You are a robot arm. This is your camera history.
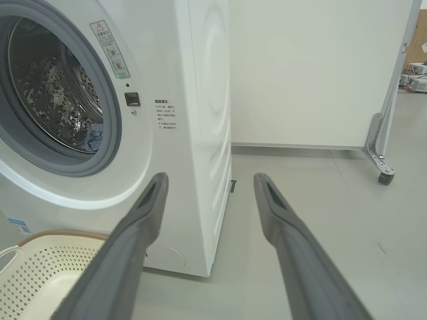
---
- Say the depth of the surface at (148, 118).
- Approximately 0.322 m.
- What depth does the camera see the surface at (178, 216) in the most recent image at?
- It's about 0.409 m away.
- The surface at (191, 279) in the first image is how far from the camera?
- It's about 0.528 m away.
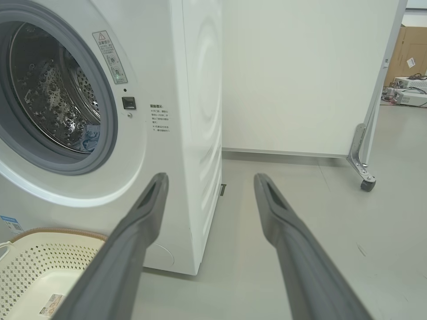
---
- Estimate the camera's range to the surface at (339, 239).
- That's 0.649 m.
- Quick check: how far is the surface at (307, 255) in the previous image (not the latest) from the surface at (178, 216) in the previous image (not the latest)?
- I'd say 0.363 m.
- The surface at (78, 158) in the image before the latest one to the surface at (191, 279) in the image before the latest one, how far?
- I'd say 0.390 m.
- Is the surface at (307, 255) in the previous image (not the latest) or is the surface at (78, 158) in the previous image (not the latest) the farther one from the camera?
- That's the surface at (78, 158) in the previous image (not the latest).
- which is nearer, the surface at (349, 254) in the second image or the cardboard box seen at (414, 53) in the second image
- The surface at (349, 254) in the second image is closer to the camera.
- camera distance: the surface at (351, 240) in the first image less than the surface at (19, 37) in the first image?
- no
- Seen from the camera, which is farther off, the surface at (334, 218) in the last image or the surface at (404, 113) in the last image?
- The surface at (404, 113) in the last image lies farther out.
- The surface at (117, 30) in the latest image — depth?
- That's 0.280 m.
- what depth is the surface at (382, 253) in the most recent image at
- The camera is 0.605 m from the surface at (382, 253) in the most recent image.
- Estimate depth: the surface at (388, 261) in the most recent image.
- Estimated at 0.584 m.
